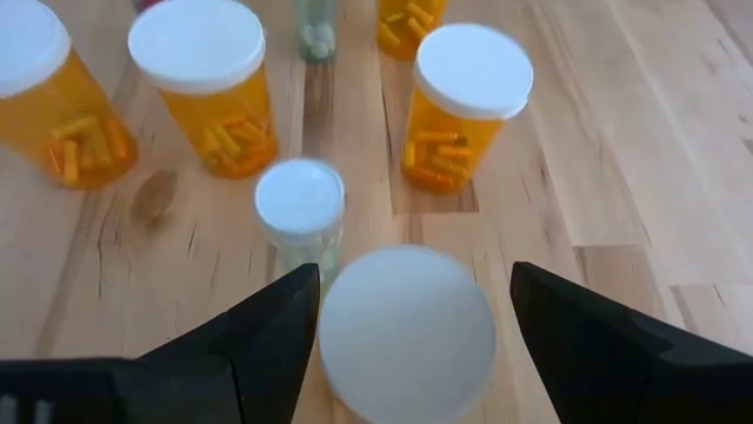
Which of the bottle located at (299, 196) or the white cap located at (474, 68) has the larger y coordinate if y increases downward in the image?
(A) the white cap (B) the bottle
B
From the camera, which is not to the right of the other, the white cap located at (474, 68) or the bottle located at (299, 196)?
(A) the bottle (B) the white cap
A
If the white cap located at (474, 68) and the bottle located at (299, 196) traded places in a tray, with the bottle located at (299, 196) moving to where the white cap located at (474, 68) is, which way in the image would the bottle located at (299, 196) move, right or left?
(A) left (B) right
B
